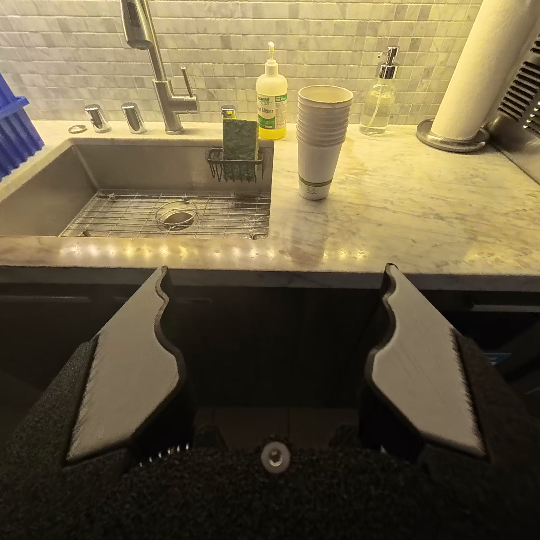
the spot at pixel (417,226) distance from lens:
19.0 inches
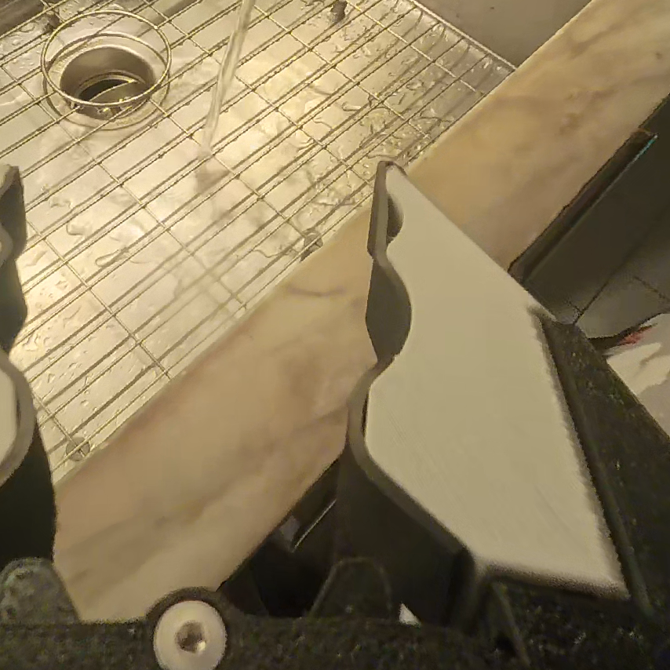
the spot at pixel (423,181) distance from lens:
13.7 inches
